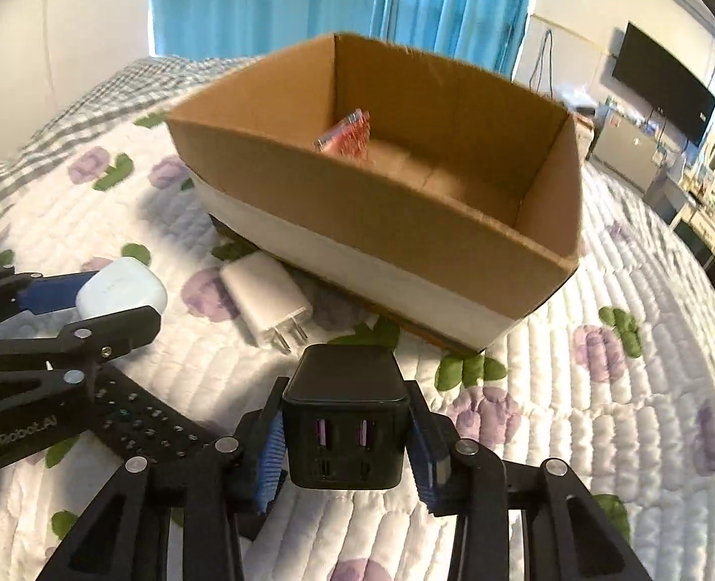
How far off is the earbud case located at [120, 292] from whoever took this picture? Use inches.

From the lens, the earbud case located at [120, 292] is about 4.8 in away.

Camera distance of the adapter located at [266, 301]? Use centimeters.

The distance between the lens and the adapter located at [266, 301] is 17.2 cm.

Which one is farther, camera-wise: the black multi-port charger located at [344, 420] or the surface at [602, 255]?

Of the pair the black multi-port charger located at [344, 420] and the surface at [602, 255], the one farther out is the surface at [602, 255].

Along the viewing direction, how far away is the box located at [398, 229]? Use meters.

The distance between the lens and the box located at [398, 229] is 0.117 m.

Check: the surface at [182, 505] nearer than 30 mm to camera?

No

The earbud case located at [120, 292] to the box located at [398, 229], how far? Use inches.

The vector from the earbud case located at [120, 292] to the box located at [398, 229] has a length of 5.3 in.

